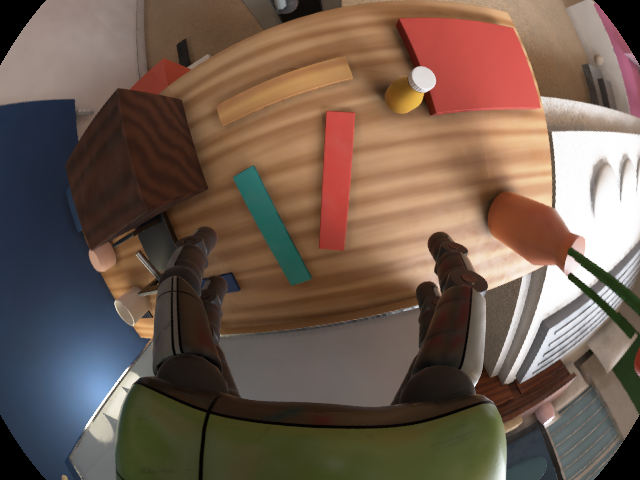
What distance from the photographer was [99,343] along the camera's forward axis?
1.569ft

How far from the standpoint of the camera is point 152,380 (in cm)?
2.8

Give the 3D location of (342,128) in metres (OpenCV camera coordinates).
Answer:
(0.039, -0.191, 0.342)

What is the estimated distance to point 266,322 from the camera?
0.54 m

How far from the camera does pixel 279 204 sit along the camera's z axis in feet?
1.36

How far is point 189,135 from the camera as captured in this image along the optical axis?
0.36 meters

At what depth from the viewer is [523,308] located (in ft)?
2.24

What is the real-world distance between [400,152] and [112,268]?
97.8 centimetres

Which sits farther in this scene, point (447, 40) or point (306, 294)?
point (306, 294)

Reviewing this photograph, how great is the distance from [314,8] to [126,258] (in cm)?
101.0

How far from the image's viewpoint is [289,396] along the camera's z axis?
1.064 feet

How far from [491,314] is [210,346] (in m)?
1.39

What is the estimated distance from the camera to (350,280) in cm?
46.3

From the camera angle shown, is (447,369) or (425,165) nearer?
(447,369)

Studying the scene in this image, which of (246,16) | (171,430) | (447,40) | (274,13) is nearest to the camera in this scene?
(171,430)

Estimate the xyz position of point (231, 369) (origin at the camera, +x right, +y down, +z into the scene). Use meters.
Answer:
(-0.203, 0.297, 0.415)

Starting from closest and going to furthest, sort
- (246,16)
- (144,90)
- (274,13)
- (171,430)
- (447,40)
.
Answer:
(171,430)
(447,40)
(274,13)
(144,90)
(246,16)

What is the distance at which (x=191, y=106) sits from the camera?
0.35m

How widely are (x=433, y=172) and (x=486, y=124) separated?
16.8 cm

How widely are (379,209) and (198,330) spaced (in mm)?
387

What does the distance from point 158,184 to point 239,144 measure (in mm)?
172

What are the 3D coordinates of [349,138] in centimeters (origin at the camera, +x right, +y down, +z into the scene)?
(5.1, -17.4, 34.8)
